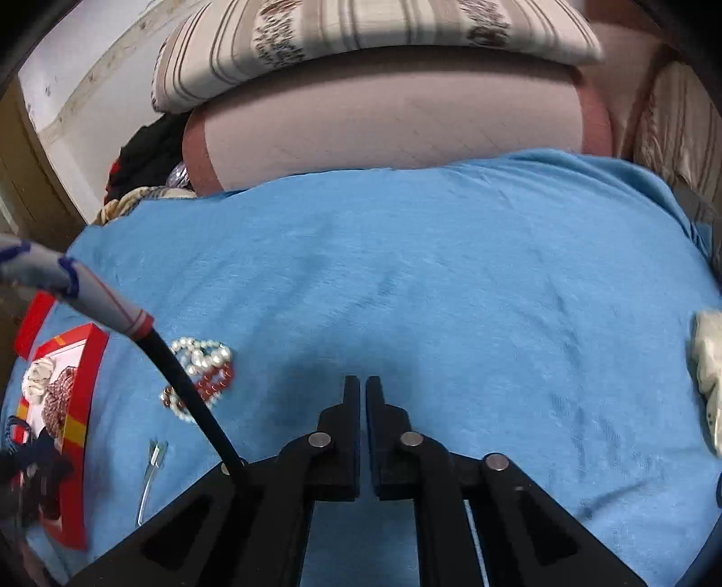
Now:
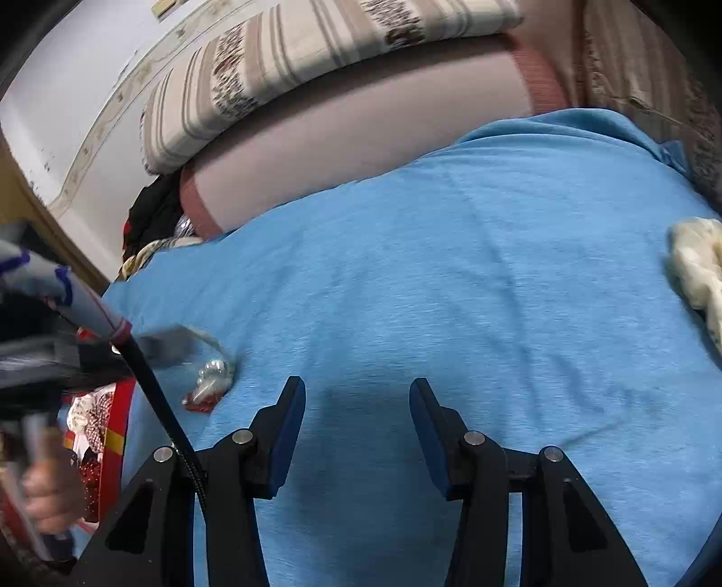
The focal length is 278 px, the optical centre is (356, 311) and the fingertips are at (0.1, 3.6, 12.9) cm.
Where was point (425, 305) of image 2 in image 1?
[488, 343]
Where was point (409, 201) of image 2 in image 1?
[462, 212]
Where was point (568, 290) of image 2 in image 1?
[617, 355]
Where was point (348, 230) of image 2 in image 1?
[390, 228]
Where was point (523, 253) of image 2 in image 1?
[582, 308]
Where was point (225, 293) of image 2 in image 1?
[227, 269]
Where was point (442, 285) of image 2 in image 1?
[504, 322]
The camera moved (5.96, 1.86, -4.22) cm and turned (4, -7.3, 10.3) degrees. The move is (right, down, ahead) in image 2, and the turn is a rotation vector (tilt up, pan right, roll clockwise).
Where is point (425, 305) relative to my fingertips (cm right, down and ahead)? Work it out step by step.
In image 1: (488, 343)
Lens distortion: too large to triangulate
Depth ≈ 18.7 cm
Right of the camera ≈ 4.8 cm
Down from the camera ≈ -0.4 cm
Offset = (right, down, depth) - fingertips = (4.8, -0.4, 18.7) - (0.1, 3.6, 12.9) = (4.7, -4.0, 5.8) cm
Between the fingers? no
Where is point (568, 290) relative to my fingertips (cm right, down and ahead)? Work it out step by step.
In image 1: (617, 355)
Lens distortion: too large to triangulate
Depth ≈ 14.2 cm
Right of the camera ≈ 13.9 cm
Down from the camera ≈ -1.4 cm
Offset = (right, down, depth) - fingertips = (13.9, -1.4, 14.2) - (0.1, 3.6, 12.9) = (13.8, -5.0, 1.3) cm
Between the fingers? no
